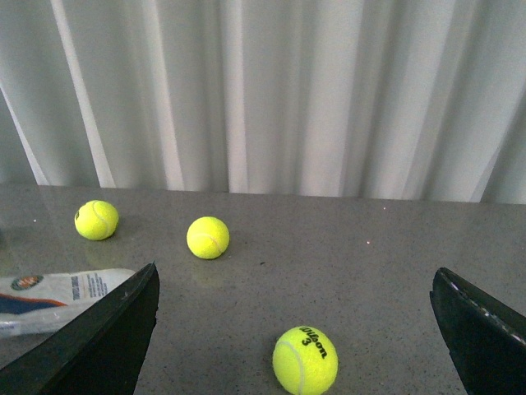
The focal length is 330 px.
1. The ball right of the gripper? Return a boolean.
true
2. Given the gripper's current pointing direction, how far ahead of the fingertips is the ball in metres?
0.121 metres
